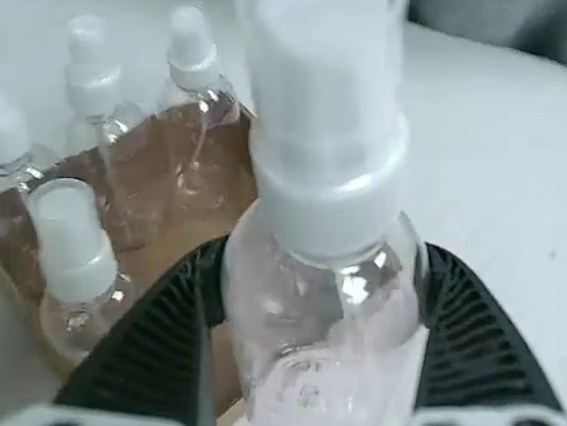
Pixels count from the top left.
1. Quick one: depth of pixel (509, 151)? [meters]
Depth: 0.410 meters.
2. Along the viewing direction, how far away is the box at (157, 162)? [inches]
I'd say 12.2 inches.
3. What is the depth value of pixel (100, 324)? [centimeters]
It's roughly 21.7 centimeters from the lens.
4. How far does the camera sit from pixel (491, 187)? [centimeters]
Its depth is about 39.0 centimeters.
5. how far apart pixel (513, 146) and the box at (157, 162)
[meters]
It comes to 0.268 meters.
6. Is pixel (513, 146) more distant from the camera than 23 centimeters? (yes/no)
Yes.
